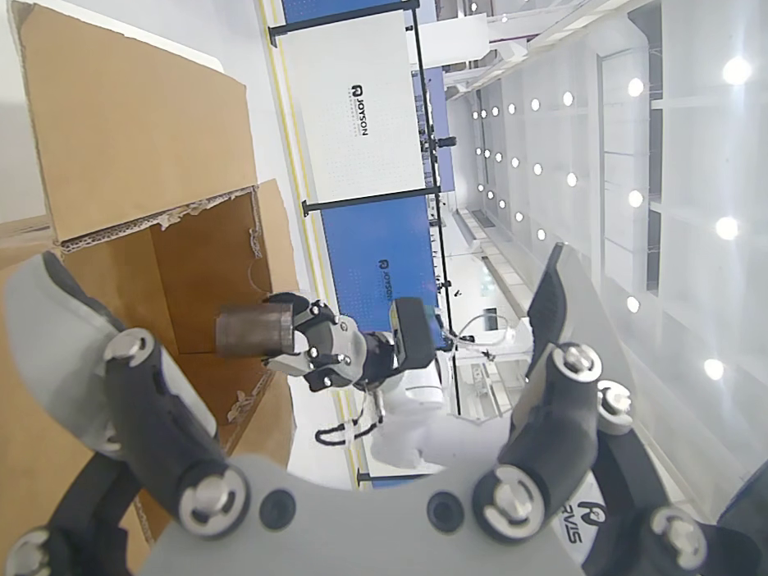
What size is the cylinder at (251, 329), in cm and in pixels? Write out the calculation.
True size ≈ 6.9 cm
Edges: (216, 329), (293, 329)
Size in the image = 293 − 216 = 77 px
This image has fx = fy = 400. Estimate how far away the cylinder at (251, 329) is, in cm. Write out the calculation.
Depth = focal length × true size / size in the image = 400 × 6.9 / 77 = 35.8 cm
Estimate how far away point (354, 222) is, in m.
3.357
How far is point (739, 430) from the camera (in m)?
3.829
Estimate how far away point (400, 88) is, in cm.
298.0
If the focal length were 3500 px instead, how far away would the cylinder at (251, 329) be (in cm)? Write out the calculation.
Depth = focal length × true size / size in the image = 3500 × 6.9 / 77 = 313.6 cm
